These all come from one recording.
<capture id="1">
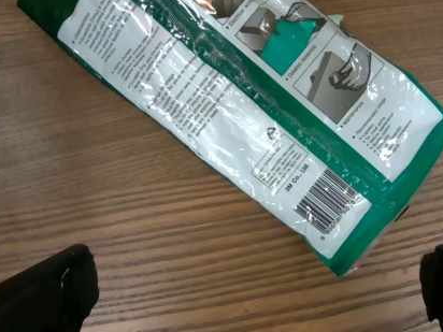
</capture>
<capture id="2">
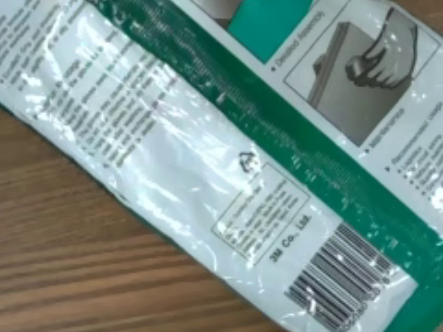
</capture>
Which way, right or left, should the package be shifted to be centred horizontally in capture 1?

Left.

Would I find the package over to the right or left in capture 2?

Right.

